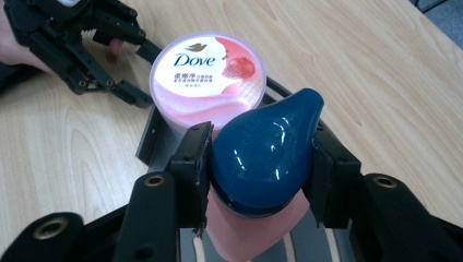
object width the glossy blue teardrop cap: 3.7 cm
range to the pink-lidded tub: 19.4 cm
